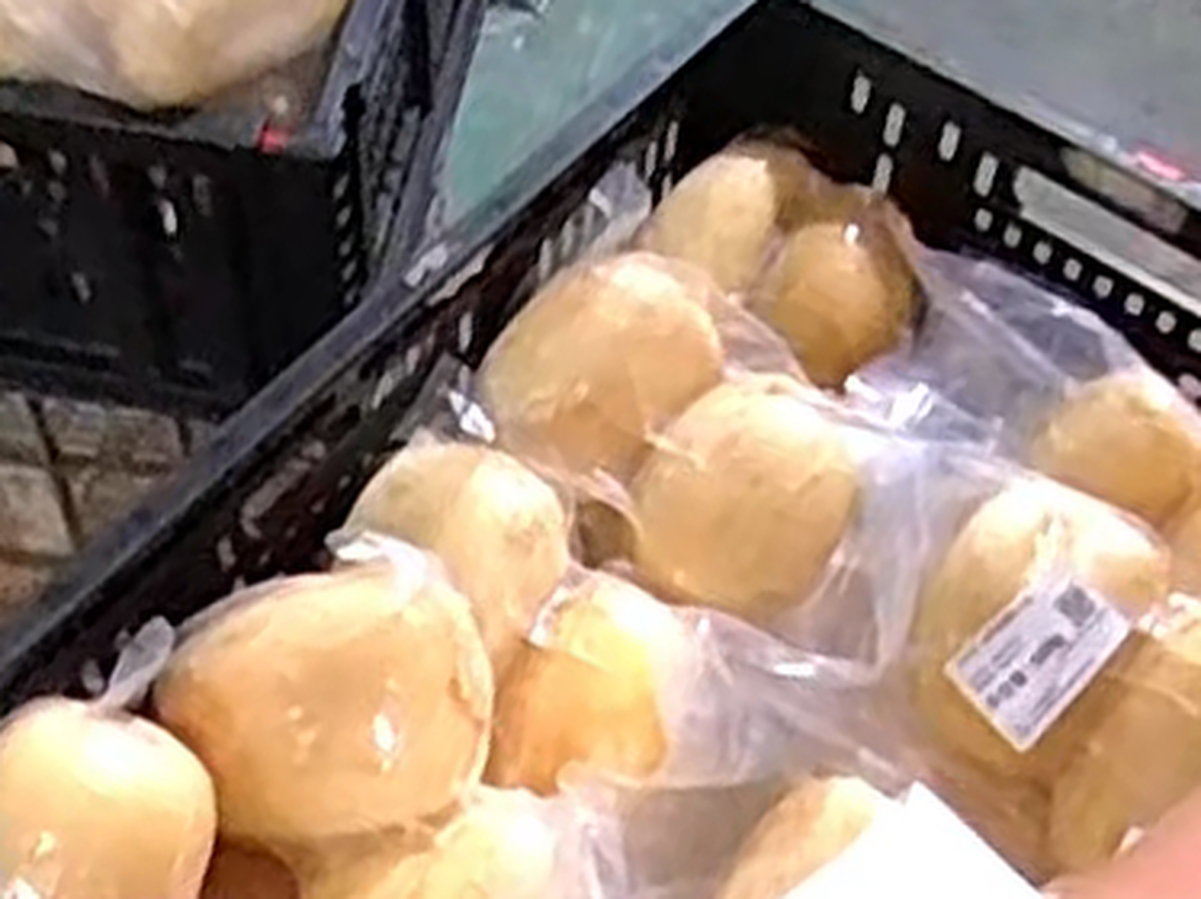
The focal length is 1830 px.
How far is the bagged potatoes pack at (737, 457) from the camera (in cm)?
74.1
